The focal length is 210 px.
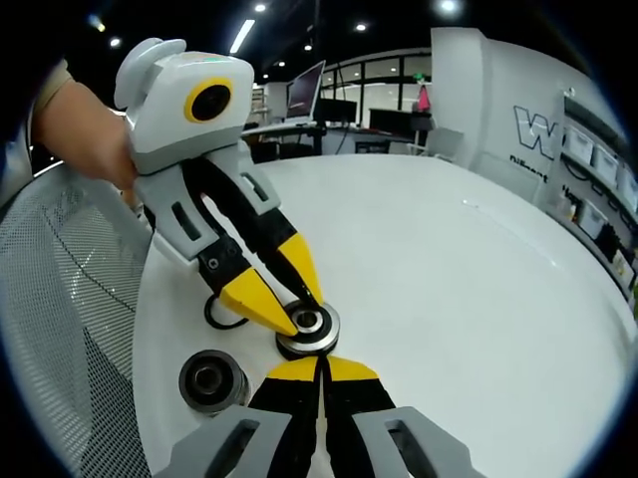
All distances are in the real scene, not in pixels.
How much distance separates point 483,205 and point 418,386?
1.494 ft

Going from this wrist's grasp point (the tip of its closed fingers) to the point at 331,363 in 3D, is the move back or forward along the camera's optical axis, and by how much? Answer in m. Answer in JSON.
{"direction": "back", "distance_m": 0.032}

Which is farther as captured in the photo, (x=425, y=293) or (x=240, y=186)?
(x=425, y=293)

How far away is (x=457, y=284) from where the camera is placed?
0.595 ft

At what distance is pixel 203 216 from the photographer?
0.101m

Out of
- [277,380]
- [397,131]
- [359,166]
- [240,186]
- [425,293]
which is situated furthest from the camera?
[397,131]

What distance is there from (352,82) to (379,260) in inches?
156.38

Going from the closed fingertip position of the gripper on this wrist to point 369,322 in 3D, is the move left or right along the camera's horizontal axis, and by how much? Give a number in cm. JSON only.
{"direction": "right", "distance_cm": 3.2}

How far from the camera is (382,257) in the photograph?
0.699 feet

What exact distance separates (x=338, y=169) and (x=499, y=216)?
39.6 cm

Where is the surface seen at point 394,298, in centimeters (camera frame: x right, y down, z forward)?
(6.2, 4.0, 16.9)

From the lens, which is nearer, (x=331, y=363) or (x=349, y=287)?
(x=331, y=363)

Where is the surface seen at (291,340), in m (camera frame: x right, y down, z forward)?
(-0.019, 0.054, 0.120)

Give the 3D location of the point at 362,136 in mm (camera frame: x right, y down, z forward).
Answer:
(364, -1032, 1672)

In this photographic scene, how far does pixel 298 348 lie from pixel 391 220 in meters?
0.220

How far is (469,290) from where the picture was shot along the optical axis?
0.174 m

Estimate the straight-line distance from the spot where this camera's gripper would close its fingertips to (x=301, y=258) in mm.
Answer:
60

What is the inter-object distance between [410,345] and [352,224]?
168 millimetres

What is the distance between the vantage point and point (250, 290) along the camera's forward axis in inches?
4.10

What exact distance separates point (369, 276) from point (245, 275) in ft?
0.393

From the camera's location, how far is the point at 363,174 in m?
0.451

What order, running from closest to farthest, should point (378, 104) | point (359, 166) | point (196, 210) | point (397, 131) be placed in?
point (196, 210) < point (359, 166) < point (397, 131) < point (378, 104)

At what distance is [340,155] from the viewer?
0.613 meters

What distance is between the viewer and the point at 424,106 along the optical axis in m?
1.562

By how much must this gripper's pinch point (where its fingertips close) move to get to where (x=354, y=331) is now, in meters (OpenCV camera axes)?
(0.019, -0.004, 0.019)

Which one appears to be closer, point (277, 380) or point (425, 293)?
point (277, 380)

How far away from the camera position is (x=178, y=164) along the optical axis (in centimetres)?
9.0
